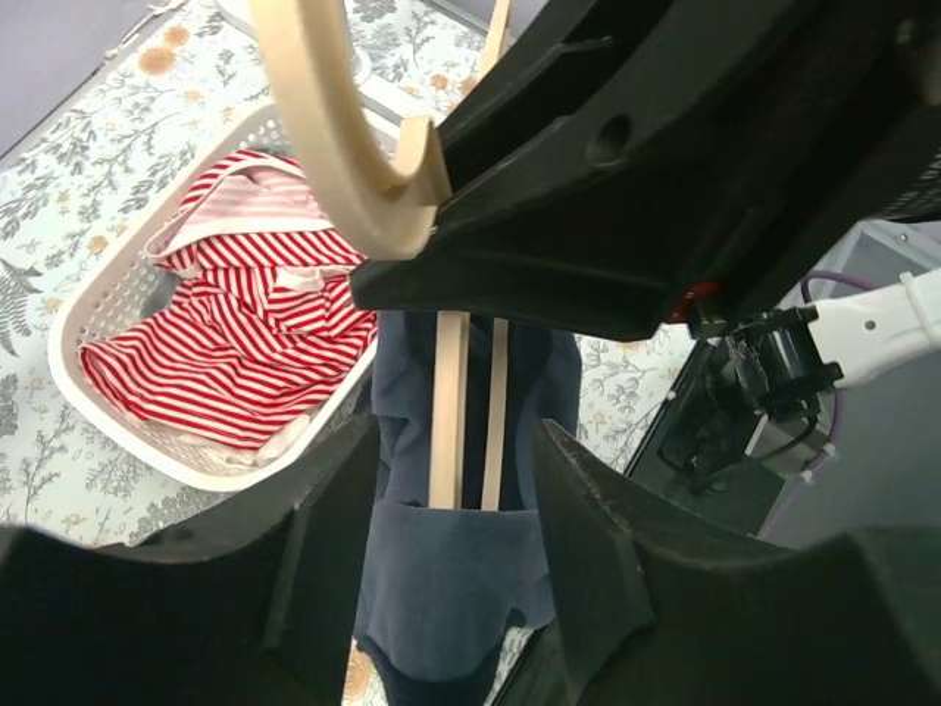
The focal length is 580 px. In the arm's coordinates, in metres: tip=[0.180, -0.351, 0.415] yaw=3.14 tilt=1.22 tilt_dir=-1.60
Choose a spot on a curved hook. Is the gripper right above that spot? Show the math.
Curved hook: at (380, 202)
Going straight down, the gripper lands at: (452, 430)
Offset right in the picture ~ -0.016 m
Offset up in the picture ~ 0.023 m
Picture right, in the arm's axes = (cos(yaw), sin(yaw)) = (cos(3.14), sin(3.14)) = (-1.000, 0.002)
Picture up, in the arm's axes = (-sin(yaw), cos(yaw)) = (-0.002, -1.000)
Move = offset right * picture right + offset up * picture up = -0.016 * (-1.000, 0.002) + 0.023 * (-0.002, -1.000) = (0.016, -0.023) m
Target = tip + move = (0.180, -0.351) + (0.016, -0.023) = (0.196, -0.374) m
Distance to move = sqrt(0.016**2 + (-0.023)**2) = 0.028 m
Lined up (within 0.02 m)? 0.028 >= 0.02, so no
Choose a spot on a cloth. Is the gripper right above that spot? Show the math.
Cloth: at (452, 577)
Going straight down, the gripper lands at: (452, 430)
Offset right in the picture ~ 0.001 m
Offset up in the picture ~ -0.036 m
Picture right, in the arm's axes = (cos(yaw), sin(yaw)) = (cos(3.14), sin(3.14)) = (-1.000, 0.002)
Picture up, in the arm's axes = (-sin(yaw), cos(yaw)) = (-0.002, -1.000)
Move = offset right * picture right + offset up * picture up = 0.001 * (-1.000, 0.002) + (-0.036) * (-0.002, -1.000) = (-0.001, 0.036) m
Target = tip + move = (0.180, -0.351) + (-0.001, 0.036) = (0.179, -0.315) m
Distance to move = sqrt((-0.001)**2 + 0.036**2) = 0.036 m
Lined up (within 0.02 m)? 0.036 >= 0.02, so no
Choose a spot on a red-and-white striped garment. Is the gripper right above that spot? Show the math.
Red-and-white striped garment: at (259, 334)
Going straight down, the gripper lands at: (452, 430)
Offset right in the picture ~ -0.149 m
Offset up in the picture ~ 0.157 m
Picture right, in the arm's axes = (cos(yaw), sin(yaw)) = (cos(3.14), sin(3.14)) = (-1.000, 0.002)
Picture up, in the arm's axes = (-sin(yaw), cos(yaw)) = (-0.002, -1.000)
Move = offset right * picture right + offset up * picture up = -0.149 * (-1.000, 0.002) + 0.157 * (-0.002, -1.000) = (0.149, -0.157) m
Target = tip + move = (0.180, -0.351) + (0.149, -0.157) = (0.329, -0.508) m
Distance to move = sqrt(0.149**2 + (-0.157)**2) = 0.216 m
Lined up (within 0.02 m)? 0.216 >= 0.02, so no
